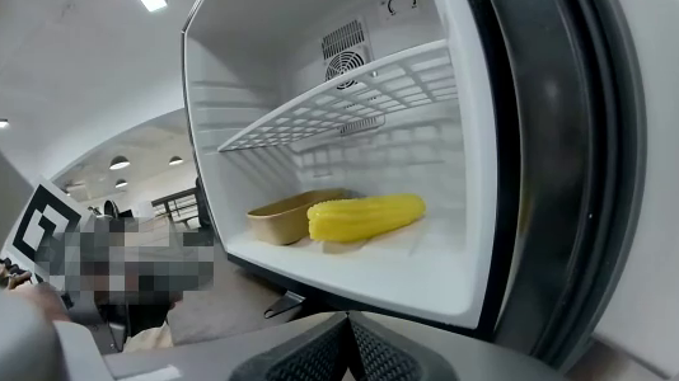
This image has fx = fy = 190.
Edge to edge, how wide is the yellow corn cob? Say it as you would aloud.
forty-six millimetres
From where this photo was taken, how far away is the yellow corn cob? Say it as you would aloud.
two hundred sixteen millimetres
